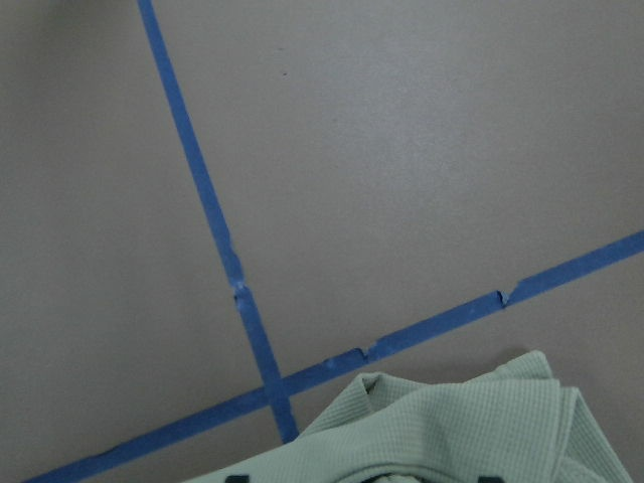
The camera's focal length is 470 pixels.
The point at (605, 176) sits 25.0 cm from the camera.
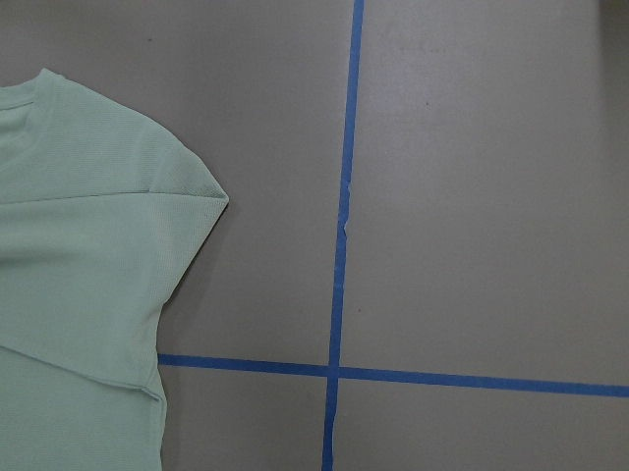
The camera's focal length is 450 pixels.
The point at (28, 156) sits 45.5 cm from the camera.
